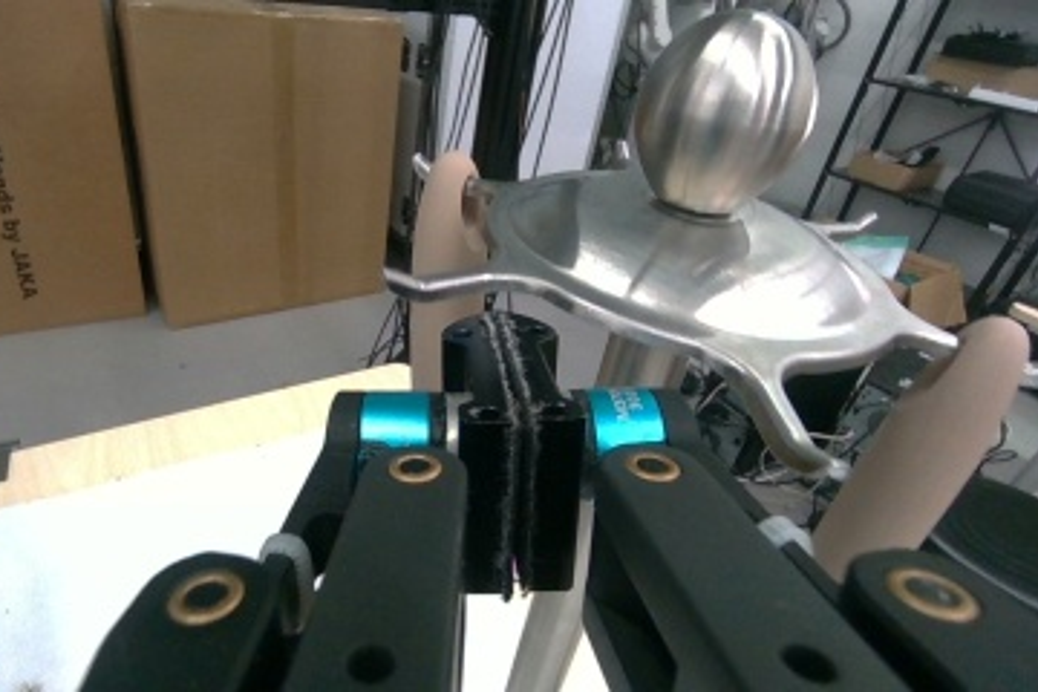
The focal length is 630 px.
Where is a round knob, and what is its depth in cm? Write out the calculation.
Location: (725, 116)
Edges: (665, 53), (782, 169)
Apparent span = sqrt((782 - 665)^2 + (169 - 53)^2) = 165 px
Real span ≈ 3.1 cm
Distance = focal length * real span / apparent span = 630 * 3.1 / 165 = 11.8 cm
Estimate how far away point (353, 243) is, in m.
2.069
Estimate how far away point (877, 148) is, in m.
2.689
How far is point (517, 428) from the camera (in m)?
0.083
